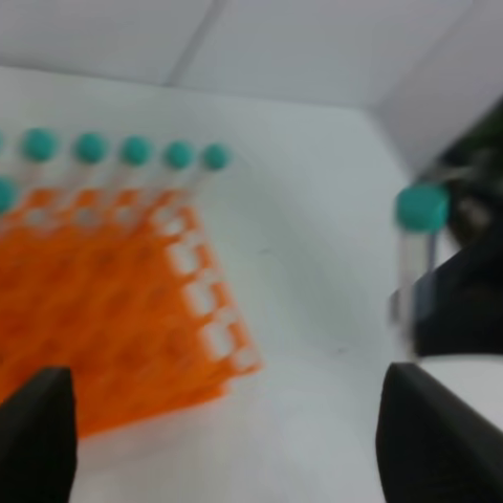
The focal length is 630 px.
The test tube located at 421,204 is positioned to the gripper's right.
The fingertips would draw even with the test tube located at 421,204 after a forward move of 16 cm.
